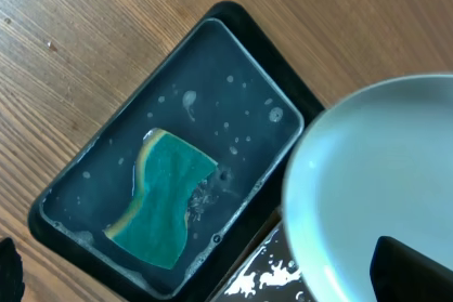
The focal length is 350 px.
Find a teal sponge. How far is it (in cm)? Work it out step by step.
Location: (164, 199)
Edges: (136, 257), (186, 142)
Size in the image = √((186 - 136)² + (257 - 142)²) = 125 px
Physical size ≈ 12.4 cm
Distance = focal length × physical size / size in the image = 350 × 12.4 / 125 = 34.7 cm
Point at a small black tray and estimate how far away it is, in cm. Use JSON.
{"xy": [66, 191], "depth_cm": 31.7}
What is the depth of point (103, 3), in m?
0.32
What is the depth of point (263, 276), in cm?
40.2
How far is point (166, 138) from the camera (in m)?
0.35
